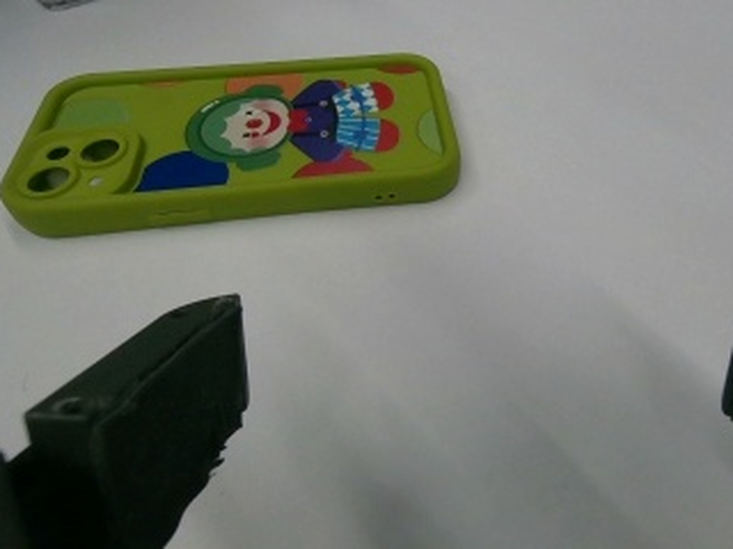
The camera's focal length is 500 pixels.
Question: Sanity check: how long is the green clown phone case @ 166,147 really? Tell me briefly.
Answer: Physically, the green clown phone case @ 166,147 is about 0.149m in length.

